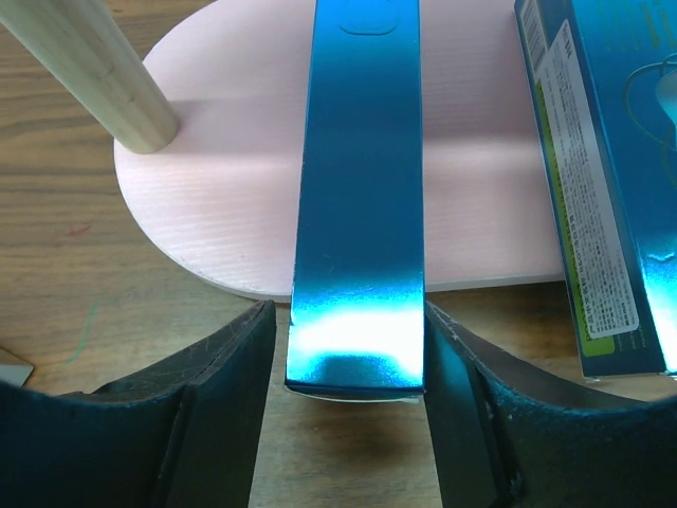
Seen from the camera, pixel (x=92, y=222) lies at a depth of 22 centimeters.
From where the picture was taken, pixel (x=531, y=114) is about 20 centimeters away.
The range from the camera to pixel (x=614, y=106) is 14 centimeters.
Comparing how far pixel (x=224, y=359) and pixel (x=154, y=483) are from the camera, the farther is pixel (x=224, y=359).
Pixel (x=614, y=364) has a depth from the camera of 14 centimeters.
